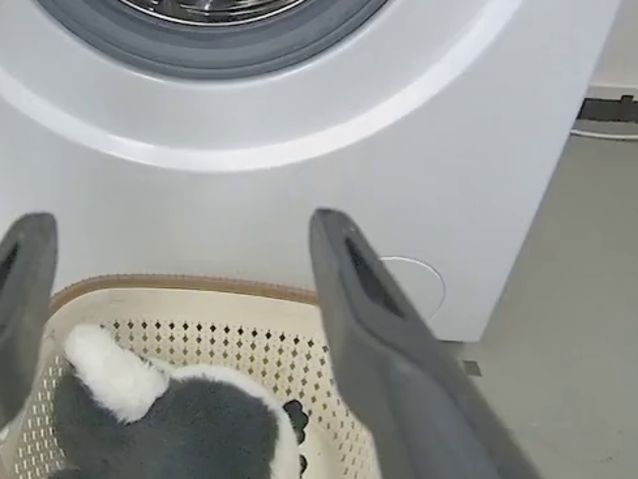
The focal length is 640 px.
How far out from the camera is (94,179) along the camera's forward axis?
549 mm

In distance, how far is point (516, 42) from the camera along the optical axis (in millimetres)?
498

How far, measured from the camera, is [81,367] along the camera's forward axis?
0.495m

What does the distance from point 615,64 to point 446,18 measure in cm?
74.6

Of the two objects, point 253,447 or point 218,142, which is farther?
point 218,142

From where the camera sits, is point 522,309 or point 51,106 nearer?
point 51,106

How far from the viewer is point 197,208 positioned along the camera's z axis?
57.7 centimetres

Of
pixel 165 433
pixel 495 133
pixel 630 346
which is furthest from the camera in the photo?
pixel 630 346

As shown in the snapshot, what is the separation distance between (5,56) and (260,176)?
239mm

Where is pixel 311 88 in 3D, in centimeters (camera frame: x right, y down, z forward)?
(-0.7, -12.5, 52.9)

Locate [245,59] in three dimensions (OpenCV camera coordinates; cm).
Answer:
(-5.9, -14.7, 51.0)

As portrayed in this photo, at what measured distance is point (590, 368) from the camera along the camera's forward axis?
765 millimetres

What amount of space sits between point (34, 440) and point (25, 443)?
20mm

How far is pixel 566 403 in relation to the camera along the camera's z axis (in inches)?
28.37

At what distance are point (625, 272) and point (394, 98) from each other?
0.511 metres

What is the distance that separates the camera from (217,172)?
0.554 metres

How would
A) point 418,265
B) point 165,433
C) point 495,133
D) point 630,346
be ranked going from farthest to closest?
point 630,346
point 418,265
point 495,133
point 165,433

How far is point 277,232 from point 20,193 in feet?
0.797

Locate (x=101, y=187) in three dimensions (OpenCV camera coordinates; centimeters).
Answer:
(-19.7, -4.6, 55.5)

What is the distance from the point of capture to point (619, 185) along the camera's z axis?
1050 mm

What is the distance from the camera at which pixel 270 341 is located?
1.944 feet

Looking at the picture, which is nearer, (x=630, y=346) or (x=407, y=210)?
(x=407, y=210)

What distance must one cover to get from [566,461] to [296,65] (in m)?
0.457
